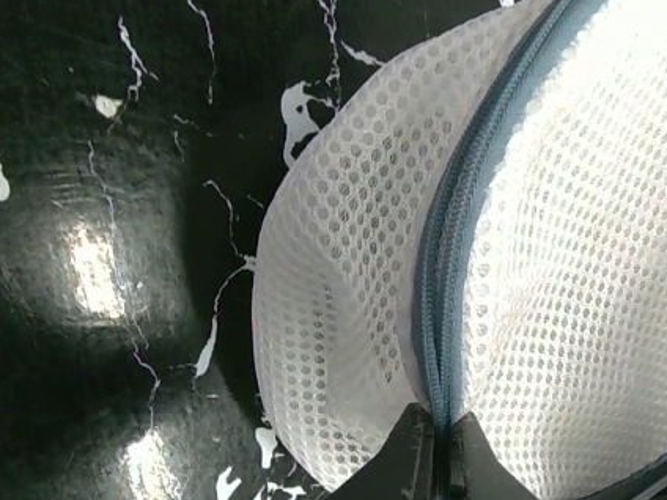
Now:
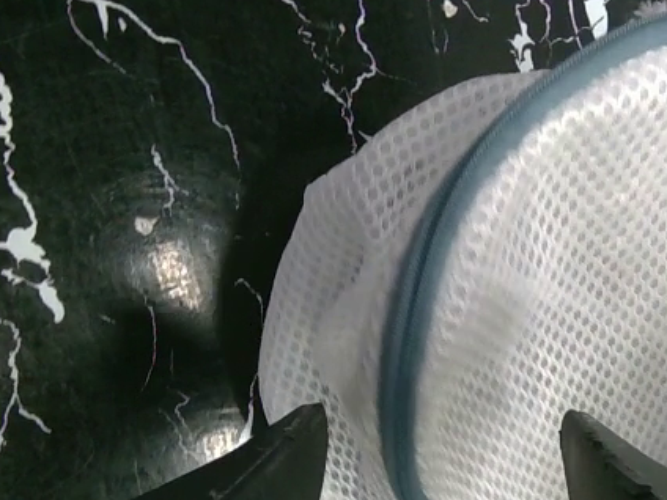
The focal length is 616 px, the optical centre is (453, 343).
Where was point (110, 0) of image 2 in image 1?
out of view
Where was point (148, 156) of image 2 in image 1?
[114, 29]
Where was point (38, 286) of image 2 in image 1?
out of view
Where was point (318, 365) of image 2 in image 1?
moved
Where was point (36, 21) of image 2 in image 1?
out of view
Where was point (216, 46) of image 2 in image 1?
out of view
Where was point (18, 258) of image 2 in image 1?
out of view
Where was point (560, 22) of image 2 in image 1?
out of view
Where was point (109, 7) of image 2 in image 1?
out of view
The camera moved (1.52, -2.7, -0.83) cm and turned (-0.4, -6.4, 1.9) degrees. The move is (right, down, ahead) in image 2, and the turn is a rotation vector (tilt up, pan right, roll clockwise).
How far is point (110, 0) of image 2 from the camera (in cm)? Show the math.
In image 1: out of view, so can't triangulate
Depth ~ 16.9 cm
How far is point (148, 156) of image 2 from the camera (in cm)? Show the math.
In image 1: (114, 29)
Lens distortion: small
Without the rotation = (114, 29) rotated by (0.4, 6.4, -1.9) degrees = (188, 50)
Shift in y = 50 - 156 = -106 px
Pixels from centre = 50 - 343 = -293 px
Depth = (focal length * move down - pixels from centre * move ahead) / shift = (616 * (-2.7) - (-293) * (-0.83)) / (-106) = (-1663.2 - 243.19) / (-106) = -1906.39 / (-106) = 18.0 cm
